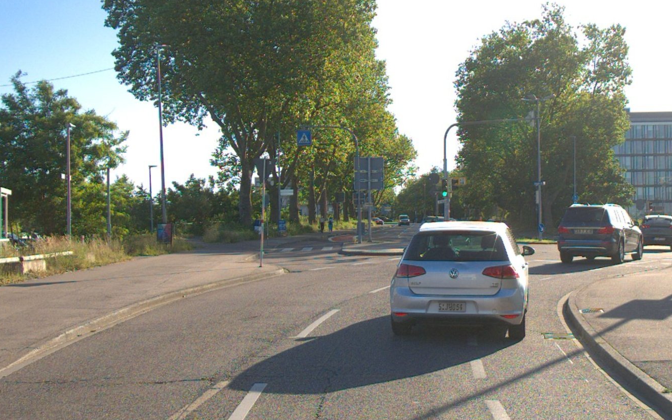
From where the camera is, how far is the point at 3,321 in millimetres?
12332

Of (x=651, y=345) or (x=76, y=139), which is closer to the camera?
(x=651, y=345)

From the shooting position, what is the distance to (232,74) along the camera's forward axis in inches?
2021

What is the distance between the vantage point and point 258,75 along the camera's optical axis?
53760 millimetres

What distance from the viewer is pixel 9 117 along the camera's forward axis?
33243mm

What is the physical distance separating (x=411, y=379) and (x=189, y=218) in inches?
2319

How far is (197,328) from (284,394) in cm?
467

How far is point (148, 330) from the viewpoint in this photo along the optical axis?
11.7 m

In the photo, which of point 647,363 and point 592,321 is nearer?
point 647,363

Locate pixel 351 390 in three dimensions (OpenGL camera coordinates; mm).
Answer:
(137, -1528, -7245)

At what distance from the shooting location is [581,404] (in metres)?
6.66

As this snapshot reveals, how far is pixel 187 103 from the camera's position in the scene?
204 feet

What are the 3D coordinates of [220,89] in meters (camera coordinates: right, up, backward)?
(-7.18, 7.14, -51.67)

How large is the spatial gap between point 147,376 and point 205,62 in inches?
1792

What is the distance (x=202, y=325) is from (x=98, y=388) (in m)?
4.39

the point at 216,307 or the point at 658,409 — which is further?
the point at 216,307

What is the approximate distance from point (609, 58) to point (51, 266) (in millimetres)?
65872

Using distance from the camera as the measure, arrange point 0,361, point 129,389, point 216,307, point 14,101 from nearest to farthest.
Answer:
point 129,389
point 0,361
point 216,307
point 14,101

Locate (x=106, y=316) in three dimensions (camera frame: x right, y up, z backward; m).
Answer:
(-3.53, -1.56, -12.84)

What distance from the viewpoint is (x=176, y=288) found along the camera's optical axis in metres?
17.8

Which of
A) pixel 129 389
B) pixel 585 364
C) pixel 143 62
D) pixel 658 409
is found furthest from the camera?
pixel 143 62

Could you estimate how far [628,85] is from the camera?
74.6 metres

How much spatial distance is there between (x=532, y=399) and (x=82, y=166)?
28.4m
